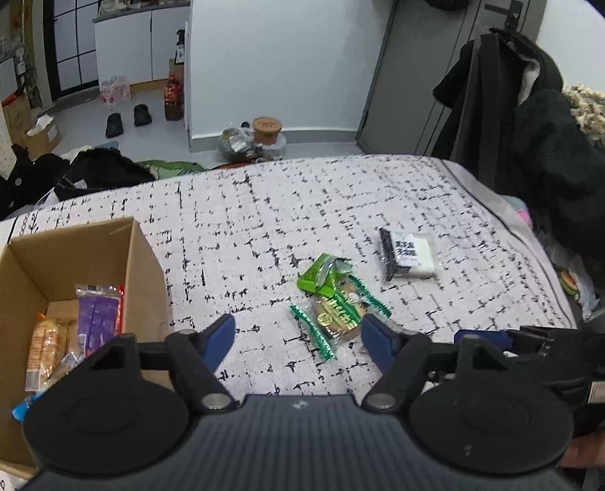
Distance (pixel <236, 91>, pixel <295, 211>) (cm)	106
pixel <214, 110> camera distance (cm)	116
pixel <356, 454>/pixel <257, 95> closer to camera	pixel <356, 454>
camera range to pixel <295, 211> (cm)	37
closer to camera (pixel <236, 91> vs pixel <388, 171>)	pixel <388, 171>
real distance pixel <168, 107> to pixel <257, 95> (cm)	62
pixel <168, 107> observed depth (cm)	137
